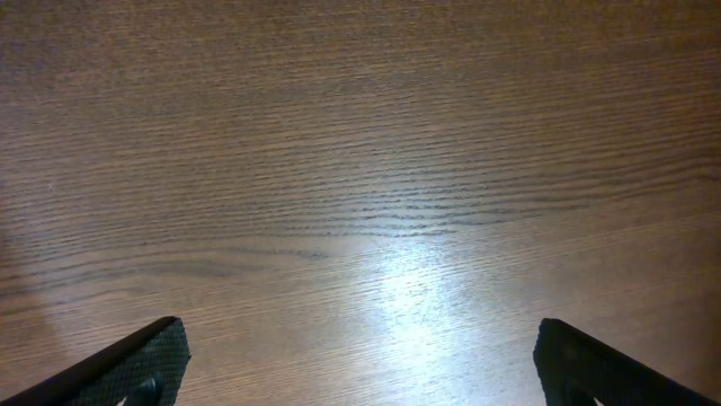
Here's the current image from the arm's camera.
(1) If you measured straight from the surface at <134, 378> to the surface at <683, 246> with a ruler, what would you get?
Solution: Looks like 33.7 centimetres.
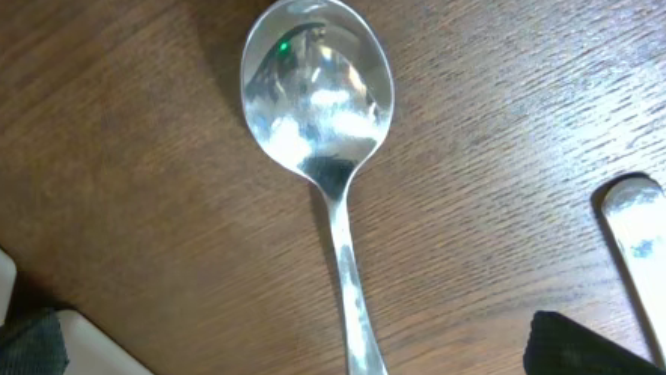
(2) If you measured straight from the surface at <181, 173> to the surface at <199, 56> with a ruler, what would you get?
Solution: Looks like 4.0 centimetres.
